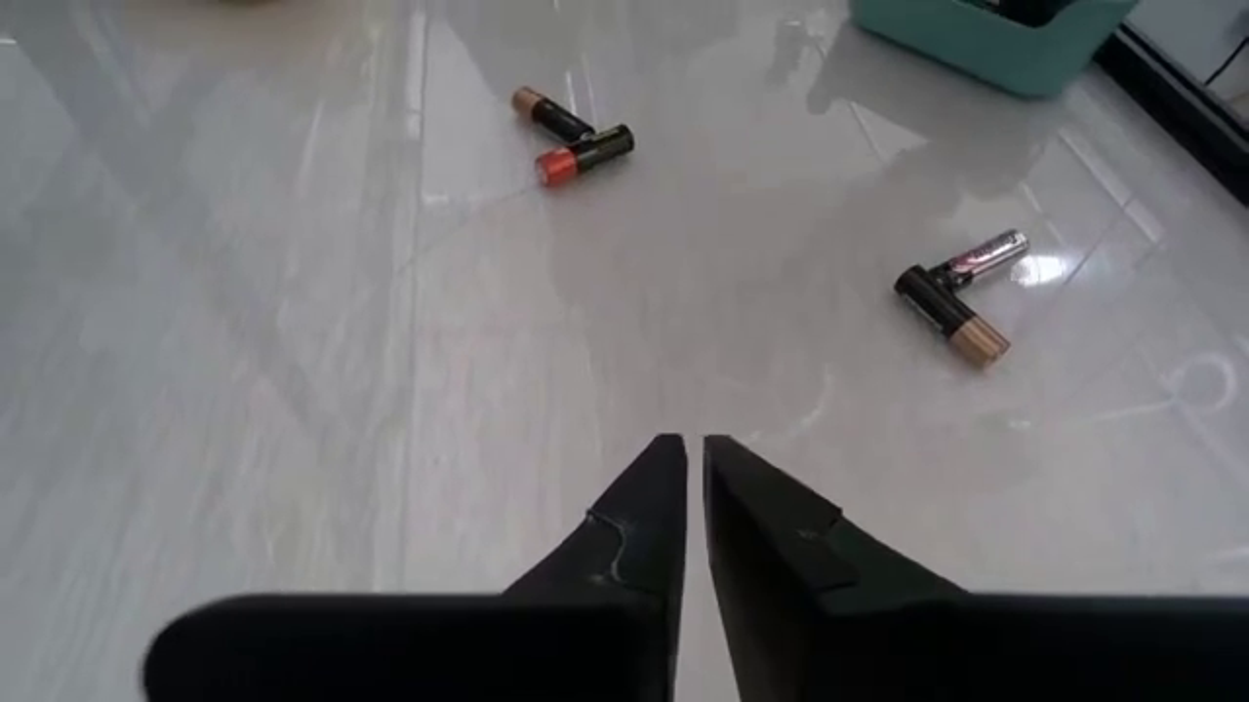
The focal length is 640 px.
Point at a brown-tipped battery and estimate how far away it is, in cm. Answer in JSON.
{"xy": [978, 342], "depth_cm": 24.1}
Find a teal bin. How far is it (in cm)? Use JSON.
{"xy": [1029, 59], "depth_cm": 33.5}
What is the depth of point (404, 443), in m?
0.220
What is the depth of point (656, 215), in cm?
29.1
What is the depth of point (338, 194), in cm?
29.2
